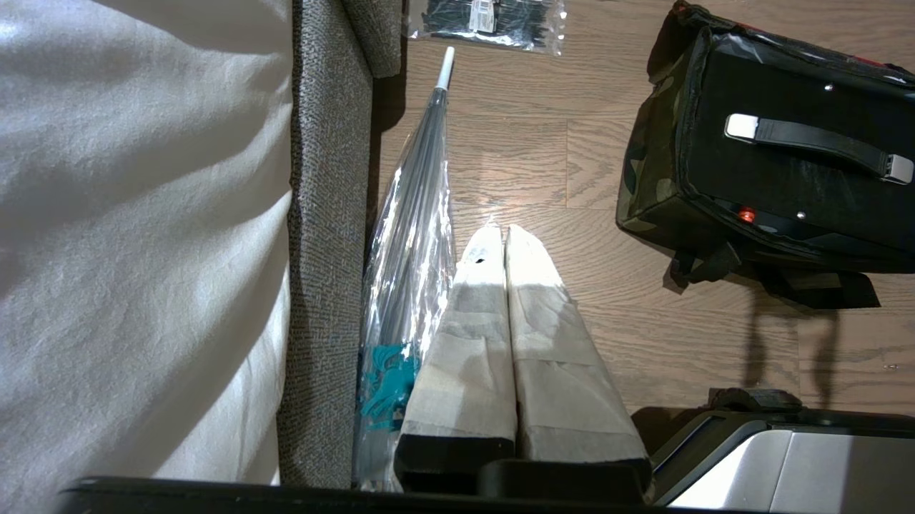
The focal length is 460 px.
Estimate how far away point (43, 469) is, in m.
0.134
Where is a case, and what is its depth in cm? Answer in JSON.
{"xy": [786, 185], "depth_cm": 49.0}
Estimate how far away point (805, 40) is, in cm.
66.1
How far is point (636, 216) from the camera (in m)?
0.579
